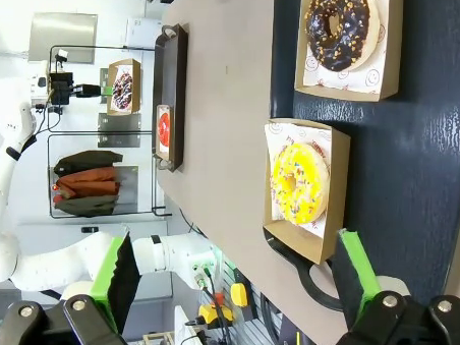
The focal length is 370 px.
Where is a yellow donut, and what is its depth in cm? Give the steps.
Pixel: (300, 174)
Edge pixels: (299, 144), (299, 223)
Apparent size = 223 - 144 = 79 px
Actual size ≈ 8.9 cm
Depth = focal length * actual size / apparent size = 370 * 8.9 / 79 = 41.7 cm
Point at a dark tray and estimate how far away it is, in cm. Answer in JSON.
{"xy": [411, 136], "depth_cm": 29.6}
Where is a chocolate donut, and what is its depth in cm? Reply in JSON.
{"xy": [343, 49], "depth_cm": 33.2}
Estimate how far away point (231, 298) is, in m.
0.991
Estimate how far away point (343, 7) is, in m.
0.324
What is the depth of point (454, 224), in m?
0.250
